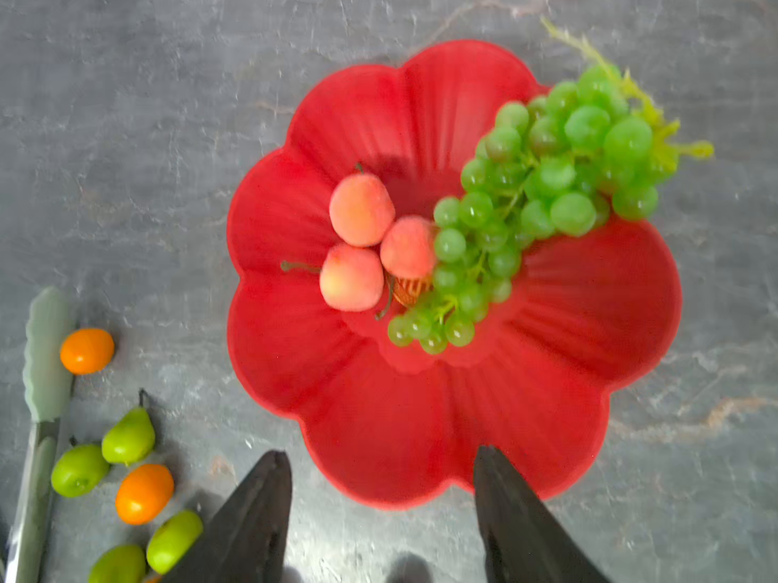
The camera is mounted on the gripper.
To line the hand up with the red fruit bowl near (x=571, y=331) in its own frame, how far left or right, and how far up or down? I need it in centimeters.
right: 10.9 cm, down: 3.9 cm
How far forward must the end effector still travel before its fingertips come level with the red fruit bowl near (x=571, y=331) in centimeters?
10.9 cm
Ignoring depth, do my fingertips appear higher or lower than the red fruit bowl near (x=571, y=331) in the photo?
lower
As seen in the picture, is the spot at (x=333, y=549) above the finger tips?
no
